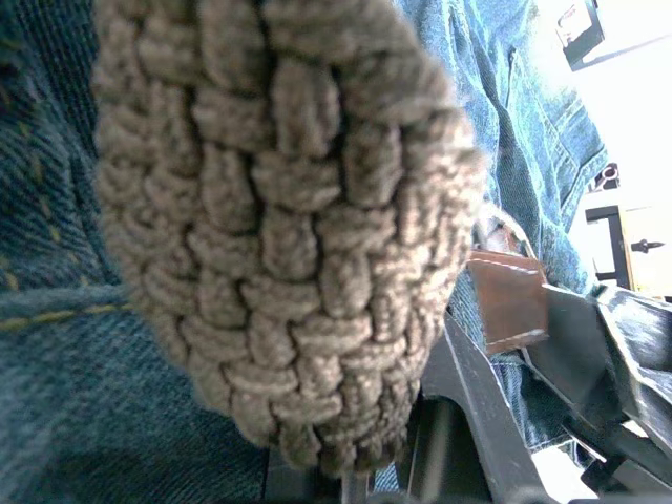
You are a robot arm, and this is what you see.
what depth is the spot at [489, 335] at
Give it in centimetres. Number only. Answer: 11.3
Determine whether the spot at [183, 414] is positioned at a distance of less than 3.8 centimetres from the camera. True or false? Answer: False.
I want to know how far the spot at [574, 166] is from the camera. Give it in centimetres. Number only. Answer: 35.3
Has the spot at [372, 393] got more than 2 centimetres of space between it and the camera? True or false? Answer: True.
